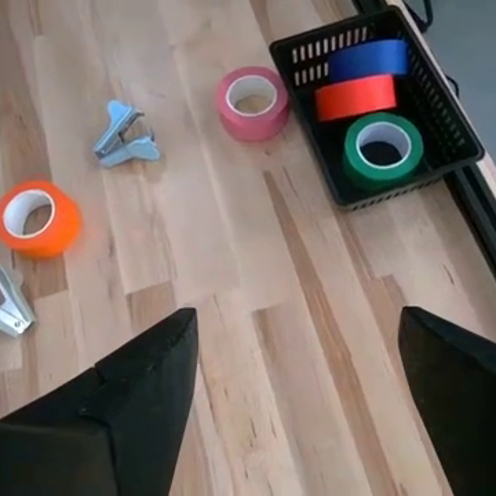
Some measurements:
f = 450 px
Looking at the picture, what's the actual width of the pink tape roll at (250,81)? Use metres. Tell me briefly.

The width across the pink tape roll at (250,81) works out to 0.061 metres.

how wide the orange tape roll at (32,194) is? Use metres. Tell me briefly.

The orange tape roll at (32,194) measures 0.065 metres across.

